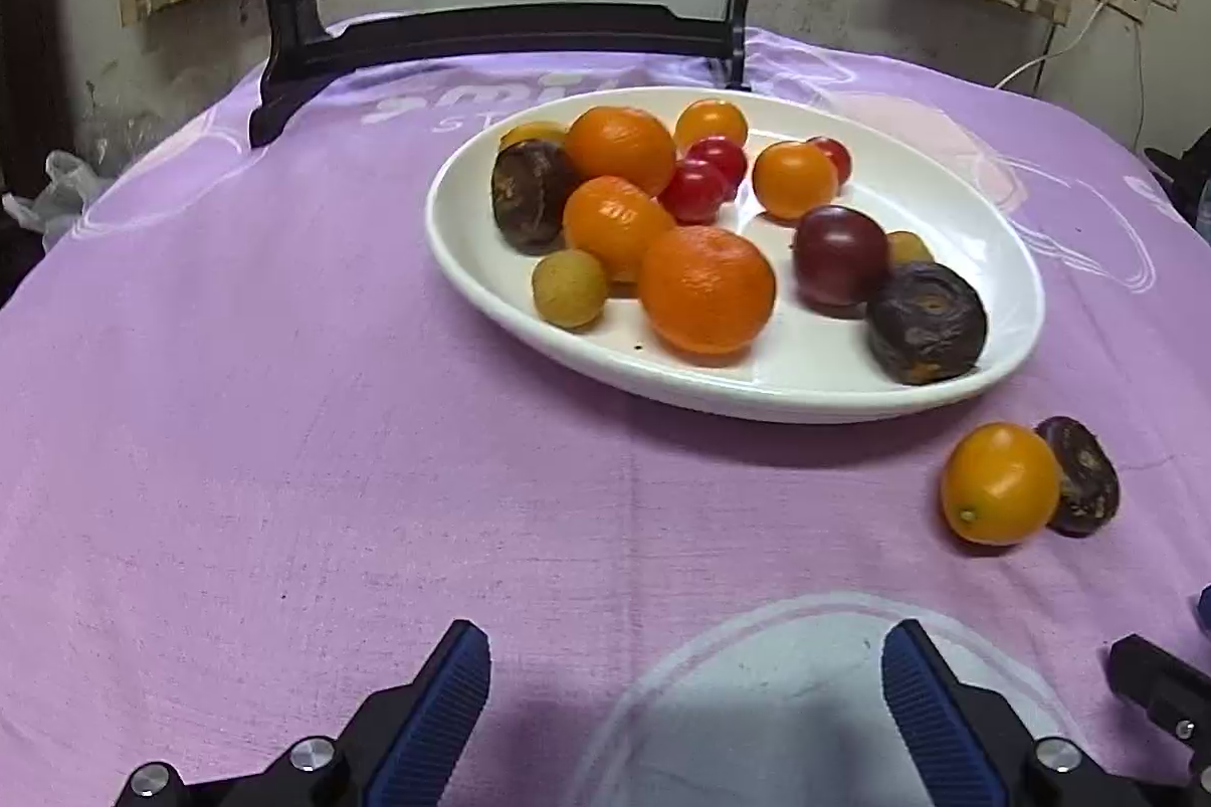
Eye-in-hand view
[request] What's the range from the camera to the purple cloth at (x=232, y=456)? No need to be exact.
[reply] 17 centimeters
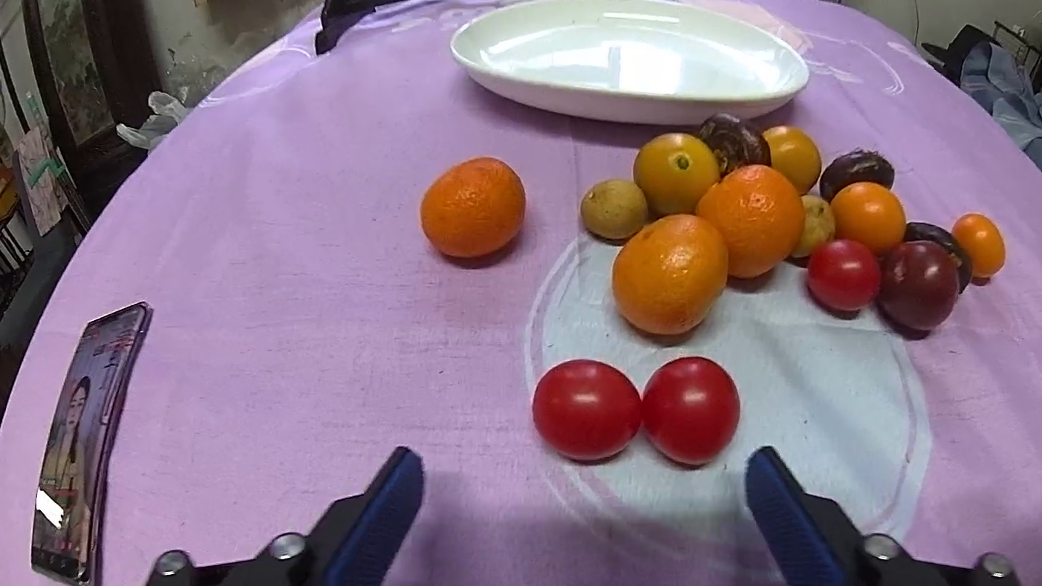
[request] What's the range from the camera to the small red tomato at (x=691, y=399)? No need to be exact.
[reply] 12 centimeters
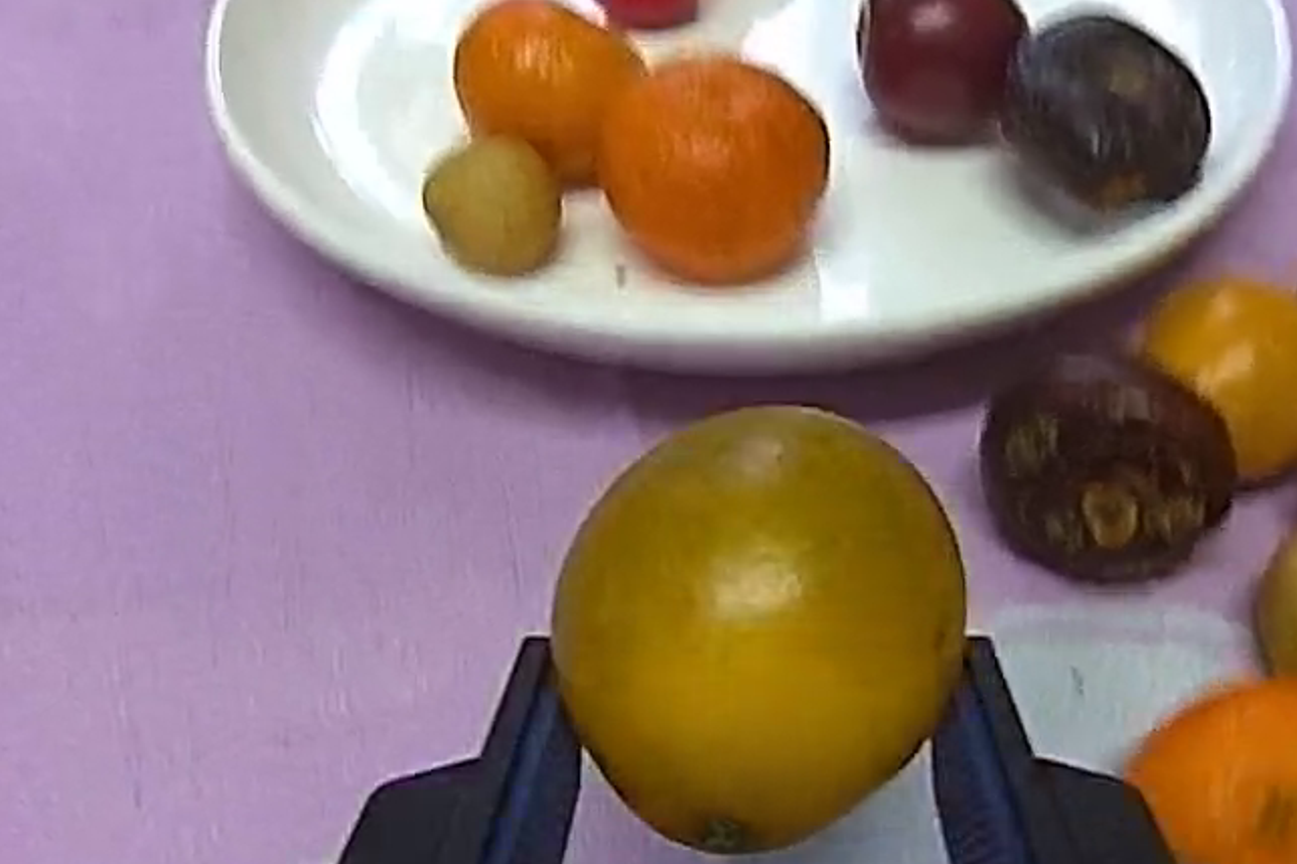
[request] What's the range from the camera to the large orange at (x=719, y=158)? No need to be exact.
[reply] 23 centimeters
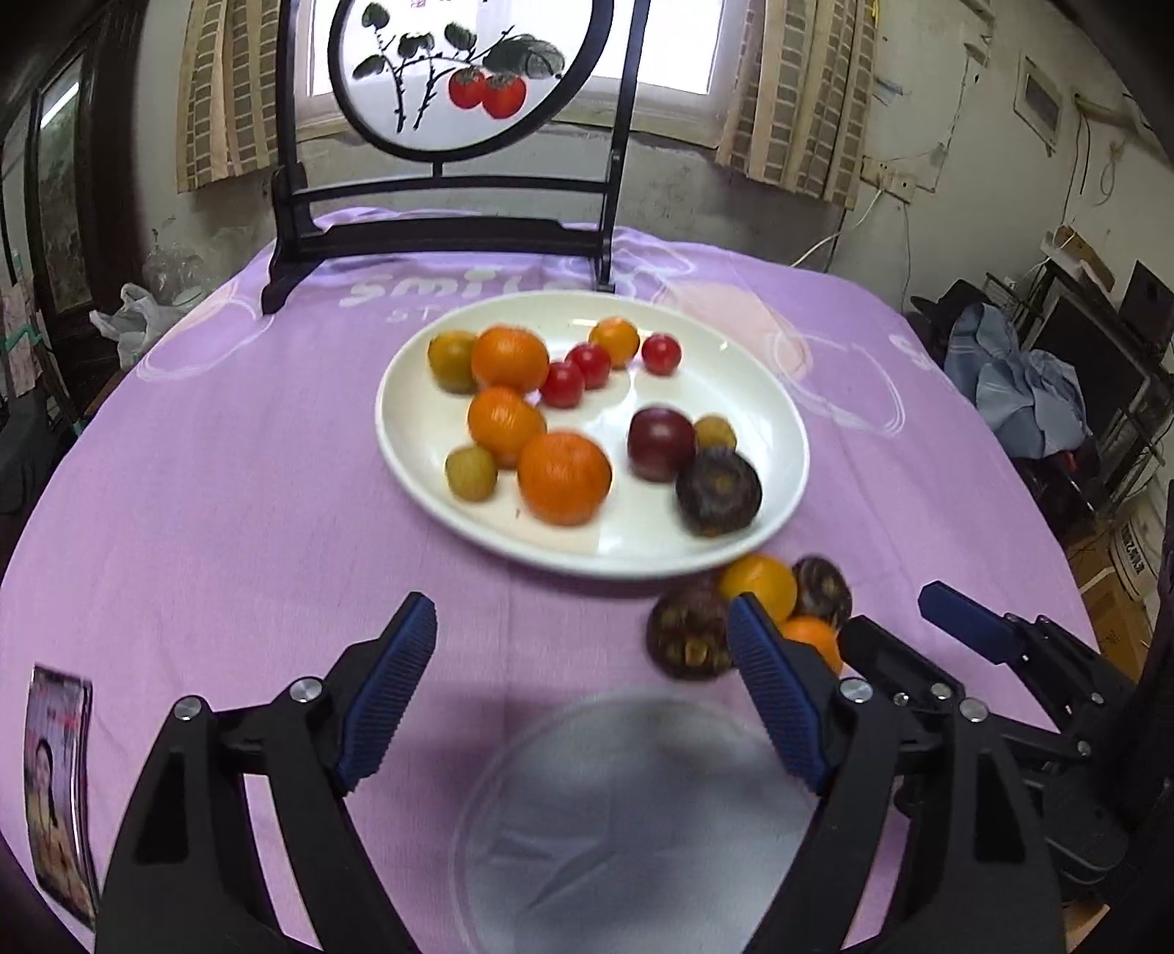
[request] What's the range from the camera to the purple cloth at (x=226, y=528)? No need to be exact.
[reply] 19 centimeters
